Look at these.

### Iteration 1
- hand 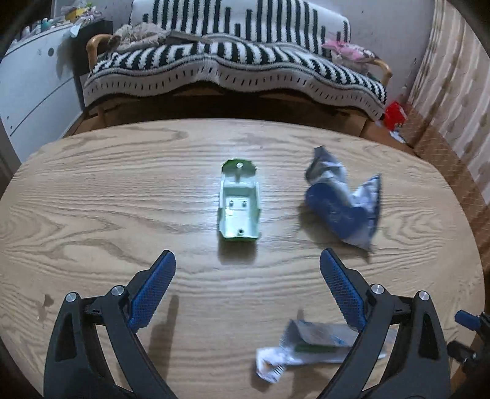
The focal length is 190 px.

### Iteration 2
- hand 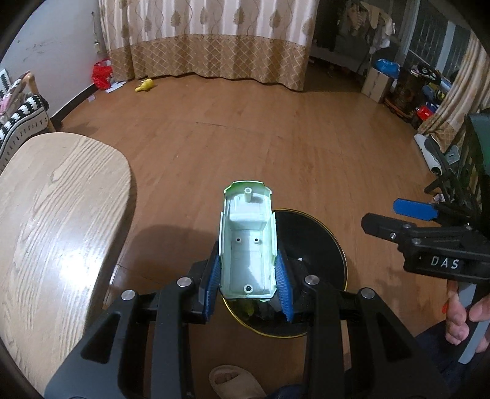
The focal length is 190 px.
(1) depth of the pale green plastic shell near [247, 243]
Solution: 0.120 meters
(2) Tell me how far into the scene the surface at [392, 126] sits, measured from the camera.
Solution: 1.289 meters
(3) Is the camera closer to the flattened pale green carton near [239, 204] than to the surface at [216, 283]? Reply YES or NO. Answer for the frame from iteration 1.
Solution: NO
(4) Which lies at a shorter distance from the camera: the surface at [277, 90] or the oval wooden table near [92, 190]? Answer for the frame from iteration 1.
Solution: the oval wooden table near [92, 190]
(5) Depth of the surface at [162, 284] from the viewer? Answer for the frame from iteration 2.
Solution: 0.484 meters
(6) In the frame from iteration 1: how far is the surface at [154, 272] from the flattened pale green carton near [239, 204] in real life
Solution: 0.091 meters
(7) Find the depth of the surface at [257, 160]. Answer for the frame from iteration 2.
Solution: 0.800 meters
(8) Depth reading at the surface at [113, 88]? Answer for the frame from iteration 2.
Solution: 1.289 meters
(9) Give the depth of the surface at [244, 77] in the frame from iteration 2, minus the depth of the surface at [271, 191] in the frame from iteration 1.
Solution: 1.133 meters
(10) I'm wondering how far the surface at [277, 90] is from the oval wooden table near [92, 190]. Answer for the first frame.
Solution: 0.790 meters
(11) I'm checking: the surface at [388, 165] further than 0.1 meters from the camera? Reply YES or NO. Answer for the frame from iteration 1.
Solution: YES
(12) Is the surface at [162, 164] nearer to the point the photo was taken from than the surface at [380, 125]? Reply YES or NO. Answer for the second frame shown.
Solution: YES
